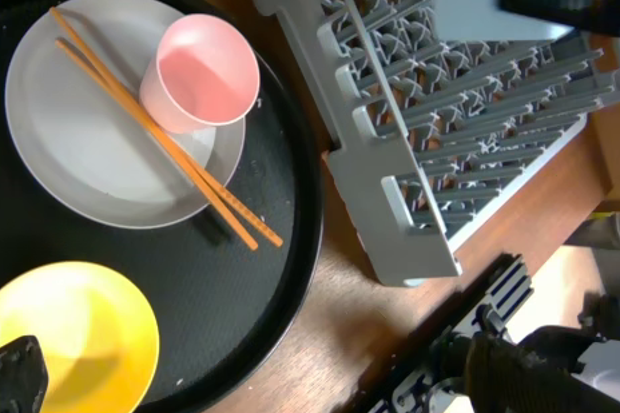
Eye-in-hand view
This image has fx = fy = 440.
Q1. If the goal is to get the small pink cup at (199, 87) nearer the photo's vertical midline, should I tap its right or left side?
A1. left

Q2. If a printed copy of the photo were rotated by 180 degrees once, where would the pale round plate at (92, 157) be, right or left?
A2. right

Q3. To tow the pale round plate at (92, 157) toward the nearer side edge of the picture, do you pull it right?
A3. no

